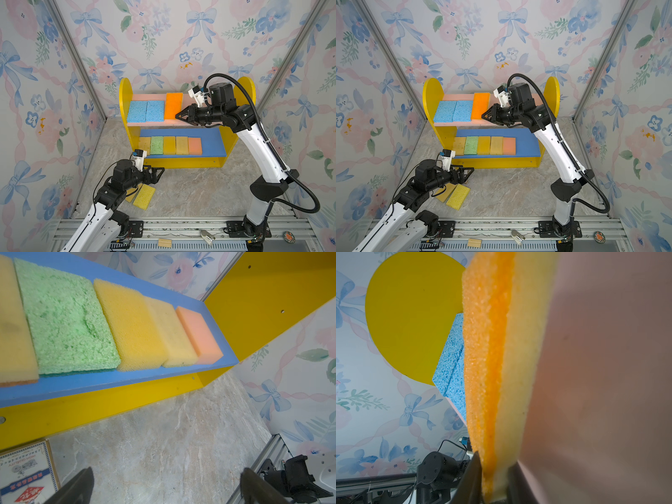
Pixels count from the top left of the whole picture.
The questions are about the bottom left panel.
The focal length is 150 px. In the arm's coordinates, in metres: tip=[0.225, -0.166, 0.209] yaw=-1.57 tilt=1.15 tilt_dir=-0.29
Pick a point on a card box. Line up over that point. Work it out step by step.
Card box: at (22, 482)
Going straight down, the gripper lands at: (94, 492)
Error right in the picture ≈ -0.088 m
Error up in the picture ≈ 0.008 m
Picture right, in the arm's axes = (cos(yaw), sin(yaw)) = (cos(-1.57), sin(-1.57)) = (0.001, -1.000)
Picture up, in the arm's axes = (-sin(yaw), cos(yaw)) = (1.000, 0.001)
Move = error right * picture right + error up * picture up = -0.088 * (0.001, -1.000) + 0.008 * (1.000, 0.001) = (0.008, 0.088) m
Goal = tip + move = (0.225, -0.166) + (0.008, 0.088) = (0.233, -0.078) m
Length of the move = sqrt(0.008^2 + 0.088^2) = 0.088 m
Lined up before moving (within 0.02 m)? 0.088 >= 0.02, so no
